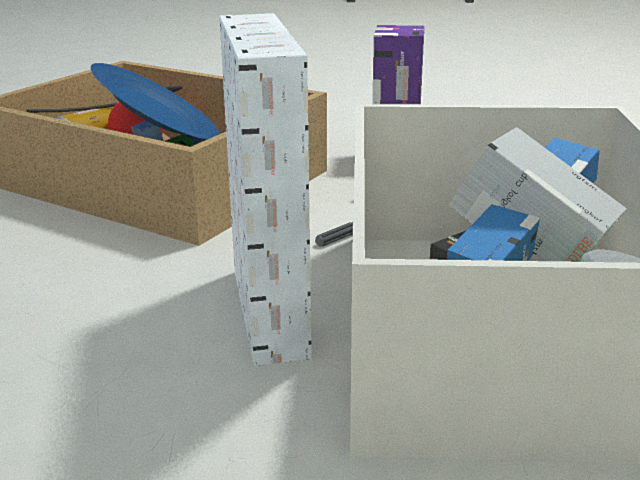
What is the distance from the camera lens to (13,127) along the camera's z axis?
42.68 inches

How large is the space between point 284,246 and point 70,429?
0.768 feet

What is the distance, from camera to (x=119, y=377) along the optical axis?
73.2 centimetres

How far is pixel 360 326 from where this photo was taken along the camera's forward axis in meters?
0.582

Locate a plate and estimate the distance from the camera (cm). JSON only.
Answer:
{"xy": [154, 102], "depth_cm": 114.5}

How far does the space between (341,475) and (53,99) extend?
2.760 feet

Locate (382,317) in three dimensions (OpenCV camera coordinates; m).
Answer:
(0.045, 0.056, 0.577)

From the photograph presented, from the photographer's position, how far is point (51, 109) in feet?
3.865

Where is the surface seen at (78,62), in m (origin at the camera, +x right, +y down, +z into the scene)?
(-0.559, -0.411, 1.862)

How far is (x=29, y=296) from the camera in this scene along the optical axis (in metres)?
0.868

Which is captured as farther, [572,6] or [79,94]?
[572,6]

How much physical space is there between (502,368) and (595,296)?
8.5 cm

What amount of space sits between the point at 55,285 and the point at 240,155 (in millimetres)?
332

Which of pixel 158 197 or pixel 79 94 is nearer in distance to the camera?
pixel 158 197

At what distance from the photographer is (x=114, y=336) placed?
79.5cm

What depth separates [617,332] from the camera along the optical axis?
57.3 cm

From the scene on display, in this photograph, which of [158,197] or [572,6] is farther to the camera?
[572,6]

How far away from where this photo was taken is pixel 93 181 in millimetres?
1038
